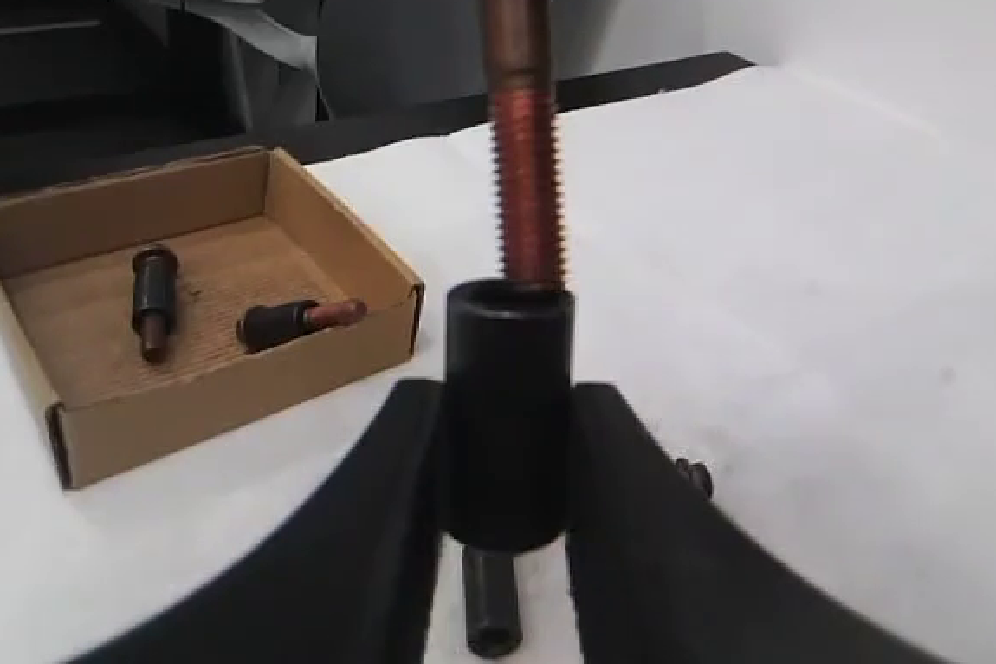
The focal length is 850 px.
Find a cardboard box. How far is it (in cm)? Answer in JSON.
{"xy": [203, 410], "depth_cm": 33.3}
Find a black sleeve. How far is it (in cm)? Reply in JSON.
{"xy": [504, 397], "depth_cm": 11.3}
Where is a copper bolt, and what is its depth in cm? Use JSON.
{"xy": [522, 167], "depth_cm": 11.8}
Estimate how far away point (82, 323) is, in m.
0.393
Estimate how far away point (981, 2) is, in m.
0.682
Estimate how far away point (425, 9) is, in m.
1.029
